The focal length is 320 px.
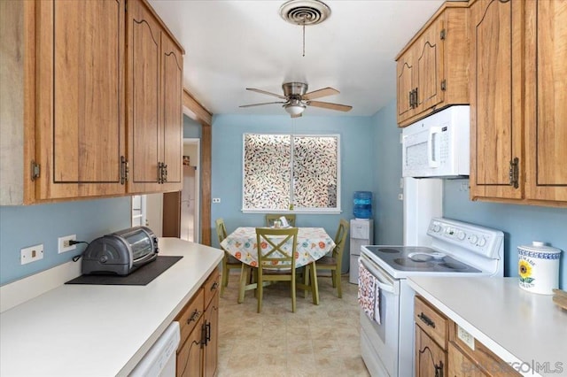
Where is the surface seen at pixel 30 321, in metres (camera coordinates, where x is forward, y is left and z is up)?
(1.18, 0.92, -0.49)

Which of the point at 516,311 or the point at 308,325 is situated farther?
the point at 308,325

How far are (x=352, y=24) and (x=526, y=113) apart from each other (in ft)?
4.05

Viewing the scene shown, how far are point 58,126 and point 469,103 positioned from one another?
192 centimetres

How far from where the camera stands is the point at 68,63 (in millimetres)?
1155

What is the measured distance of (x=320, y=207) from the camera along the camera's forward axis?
507 centimetres

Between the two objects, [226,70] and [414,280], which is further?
[226,70]

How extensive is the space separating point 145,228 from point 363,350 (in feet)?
6.21

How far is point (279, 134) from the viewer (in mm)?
5086

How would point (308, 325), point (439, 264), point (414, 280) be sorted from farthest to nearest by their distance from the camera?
point (308, 325) → point (439, 264) → point (414, 280)

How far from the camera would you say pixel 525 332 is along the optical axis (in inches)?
44.3

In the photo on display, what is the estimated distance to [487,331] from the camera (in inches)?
44.6

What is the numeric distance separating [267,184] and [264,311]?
210cm

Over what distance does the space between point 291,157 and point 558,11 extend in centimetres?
402

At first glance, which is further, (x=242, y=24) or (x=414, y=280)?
(x=242, y=24)

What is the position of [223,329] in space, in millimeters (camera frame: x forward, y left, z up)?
(3131, 580, -1371)

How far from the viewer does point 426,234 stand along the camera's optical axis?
8.93ft

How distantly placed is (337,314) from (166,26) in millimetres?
3112

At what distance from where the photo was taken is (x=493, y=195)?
1.54 meters

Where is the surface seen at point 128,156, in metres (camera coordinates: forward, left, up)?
(1.60, 0.77, 0.16)

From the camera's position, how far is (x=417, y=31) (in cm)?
219

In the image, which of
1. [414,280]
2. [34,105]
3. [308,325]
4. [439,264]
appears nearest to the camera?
[34,105]

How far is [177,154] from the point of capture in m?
2.36
